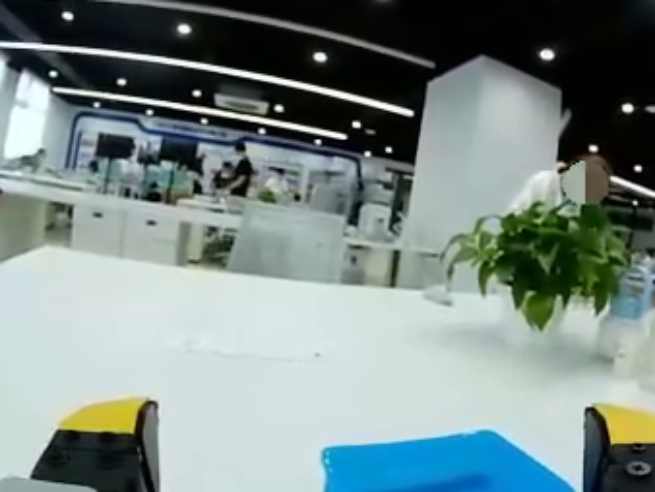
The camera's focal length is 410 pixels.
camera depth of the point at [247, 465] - 0.33 m
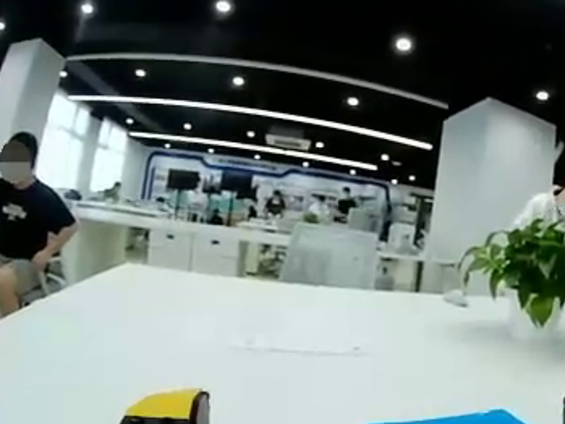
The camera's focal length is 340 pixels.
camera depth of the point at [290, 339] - 0.63 m
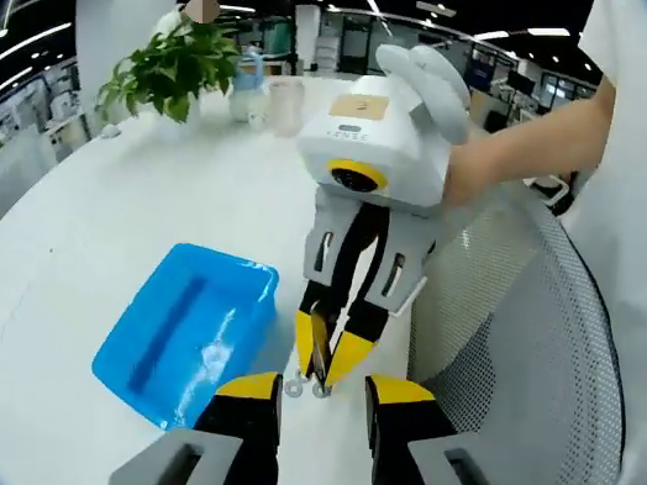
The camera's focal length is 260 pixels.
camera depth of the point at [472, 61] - 3.26 m
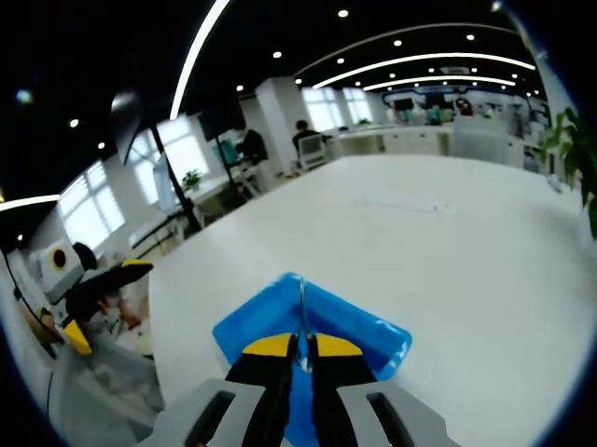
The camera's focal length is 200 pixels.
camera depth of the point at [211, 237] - 0.60 m
